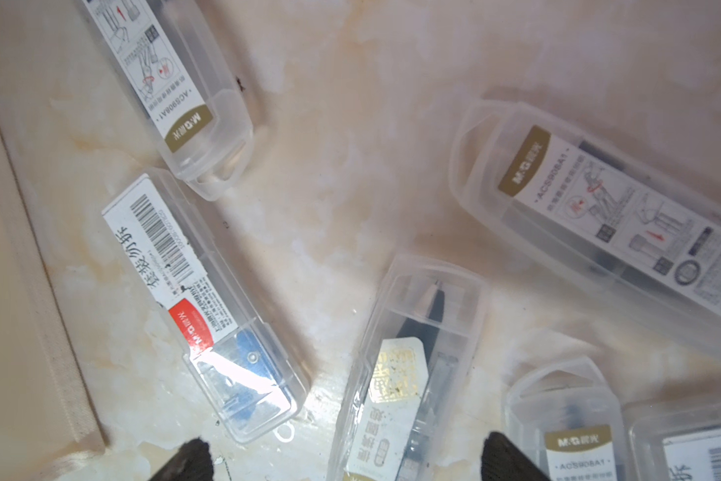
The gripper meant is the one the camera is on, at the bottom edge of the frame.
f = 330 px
The straight-line distance between the gripper tips and the white handle at column 580, row 366 is 11.4 centimetres.
